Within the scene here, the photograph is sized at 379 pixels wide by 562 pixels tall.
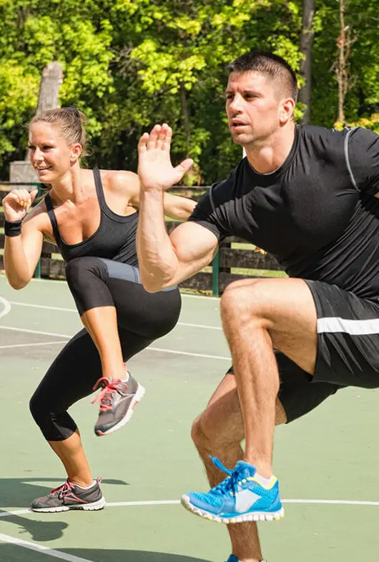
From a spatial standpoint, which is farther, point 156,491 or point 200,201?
point 156,491

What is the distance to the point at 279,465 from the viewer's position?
10258 mm

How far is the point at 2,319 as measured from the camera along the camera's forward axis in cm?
2122

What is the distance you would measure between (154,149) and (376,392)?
310 inches

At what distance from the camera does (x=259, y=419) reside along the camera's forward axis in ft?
19.8

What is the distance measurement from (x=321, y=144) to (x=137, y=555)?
7.02ft

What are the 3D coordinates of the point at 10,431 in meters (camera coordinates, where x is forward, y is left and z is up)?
(11.61, 1.24, -1.04)

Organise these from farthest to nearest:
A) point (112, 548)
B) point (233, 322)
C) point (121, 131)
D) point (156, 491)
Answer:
point (121, 131)
point (156, 491)
point (112, 548)
point (233, 322)

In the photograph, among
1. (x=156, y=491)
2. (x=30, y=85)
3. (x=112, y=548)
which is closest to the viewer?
(x=112, y=548)

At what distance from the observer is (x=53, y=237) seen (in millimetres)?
8886

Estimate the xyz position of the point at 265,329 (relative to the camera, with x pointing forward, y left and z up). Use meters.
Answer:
(6.13, -0.28, -0.18)

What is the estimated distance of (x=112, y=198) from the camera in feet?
28.9

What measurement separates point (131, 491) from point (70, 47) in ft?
167

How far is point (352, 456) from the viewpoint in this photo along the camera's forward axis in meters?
10.7

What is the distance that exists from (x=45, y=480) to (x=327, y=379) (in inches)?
143

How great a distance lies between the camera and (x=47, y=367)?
15.6 metres

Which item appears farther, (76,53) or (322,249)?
(76,53)

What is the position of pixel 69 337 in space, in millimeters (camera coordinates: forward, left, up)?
(19127, 1364, -639)

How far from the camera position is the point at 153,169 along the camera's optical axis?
6455 mm

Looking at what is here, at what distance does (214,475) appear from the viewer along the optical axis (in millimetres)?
6996

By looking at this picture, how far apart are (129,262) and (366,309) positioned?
250 cm

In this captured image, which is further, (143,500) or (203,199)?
(143,500)

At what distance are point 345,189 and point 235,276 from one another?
1965 centimetres
